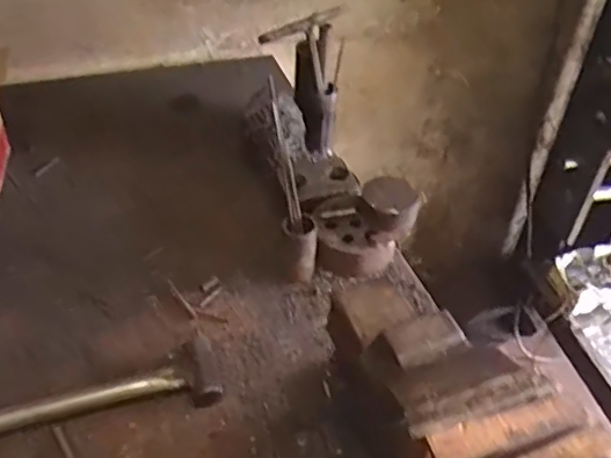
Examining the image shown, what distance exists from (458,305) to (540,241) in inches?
9.59

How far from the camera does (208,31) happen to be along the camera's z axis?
107.6 cm

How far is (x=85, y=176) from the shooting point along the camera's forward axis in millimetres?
881

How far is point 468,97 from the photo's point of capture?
1403 mm

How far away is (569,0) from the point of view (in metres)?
1.301

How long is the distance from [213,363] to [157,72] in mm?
562

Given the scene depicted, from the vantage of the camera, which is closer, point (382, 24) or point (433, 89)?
point (382, 24)

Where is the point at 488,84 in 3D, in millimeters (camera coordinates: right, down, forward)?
(392, -310, 1399)

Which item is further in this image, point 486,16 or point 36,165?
point 486,16

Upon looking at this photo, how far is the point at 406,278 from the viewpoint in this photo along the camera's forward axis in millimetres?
798

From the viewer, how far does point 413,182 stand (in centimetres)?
151.4

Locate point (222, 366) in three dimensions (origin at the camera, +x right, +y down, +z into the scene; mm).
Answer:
(-87, 144, 690)

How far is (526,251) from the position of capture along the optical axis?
4.845 feet

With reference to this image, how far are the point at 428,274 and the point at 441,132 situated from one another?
0.440m

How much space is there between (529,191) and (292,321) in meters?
0.984

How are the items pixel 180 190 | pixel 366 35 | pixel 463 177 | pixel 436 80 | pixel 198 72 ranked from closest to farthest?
1. pixel 180 190
2. pixel 198 72
3. pixel 366 35
4. pixel 436 80
5. pixel 463 177

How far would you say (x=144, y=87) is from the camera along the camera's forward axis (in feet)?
3.553

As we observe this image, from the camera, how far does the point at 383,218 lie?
2.554 ft

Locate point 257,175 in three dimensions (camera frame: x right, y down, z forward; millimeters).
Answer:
(-66, -75, 938)

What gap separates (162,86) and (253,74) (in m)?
0.153

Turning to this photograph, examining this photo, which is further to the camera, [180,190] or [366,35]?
[366,35]

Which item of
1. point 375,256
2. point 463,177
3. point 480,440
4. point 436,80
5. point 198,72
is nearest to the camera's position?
point 480,440

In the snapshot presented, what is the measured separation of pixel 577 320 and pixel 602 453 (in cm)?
98.0
